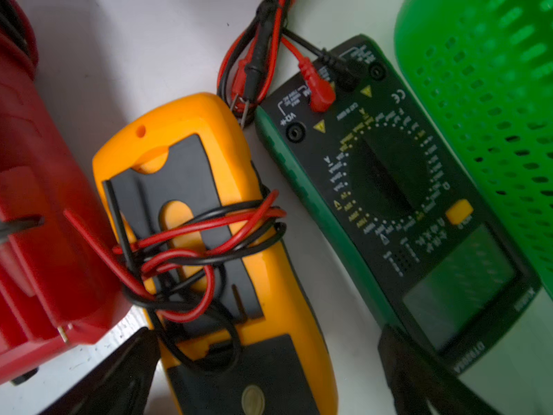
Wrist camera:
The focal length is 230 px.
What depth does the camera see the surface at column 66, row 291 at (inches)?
Around 3.2 in.

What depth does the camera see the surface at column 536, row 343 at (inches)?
Around 6.2 in.

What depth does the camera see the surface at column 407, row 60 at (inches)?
Around 5.3 in.

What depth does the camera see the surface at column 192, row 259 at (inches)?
Around 3.3 in.

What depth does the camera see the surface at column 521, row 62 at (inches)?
Around 3.7 in.

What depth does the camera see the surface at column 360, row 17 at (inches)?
Around 5.9 in.

